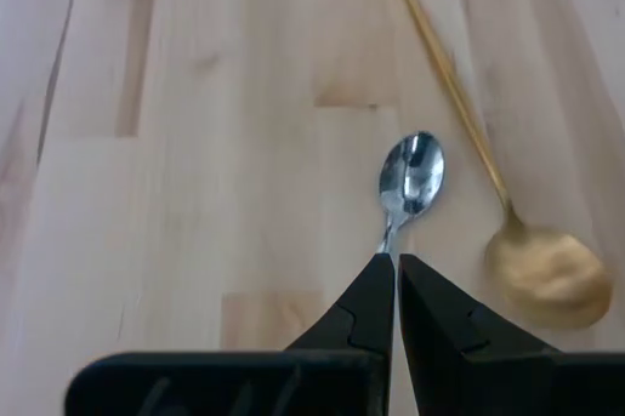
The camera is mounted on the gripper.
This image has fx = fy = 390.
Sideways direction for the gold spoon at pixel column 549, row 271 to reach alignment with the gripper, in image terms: left.
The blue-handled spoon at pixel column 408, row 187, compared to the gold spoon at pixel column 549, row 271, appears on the left side in the image.
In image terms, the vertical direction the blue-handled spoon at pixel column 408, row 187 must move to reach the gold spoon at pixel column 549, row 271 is down.
